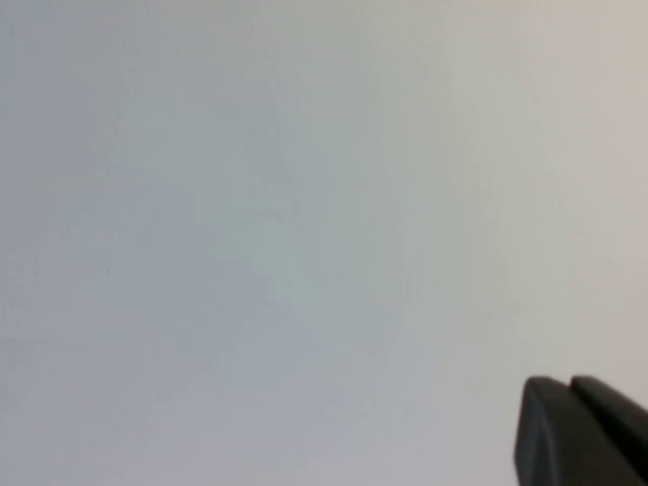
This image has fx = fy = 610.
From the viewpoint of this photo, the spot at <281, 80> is 17.2in away.
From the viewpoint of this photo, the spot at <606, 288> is 18.6in away.
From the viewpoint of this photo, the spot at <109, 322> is 18.1in away.
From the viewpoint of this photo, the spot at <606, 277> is 18.6in away.
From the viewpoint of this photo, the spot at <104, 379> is 18.3in away.
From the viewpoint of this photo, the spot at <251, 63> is 17.0in away.
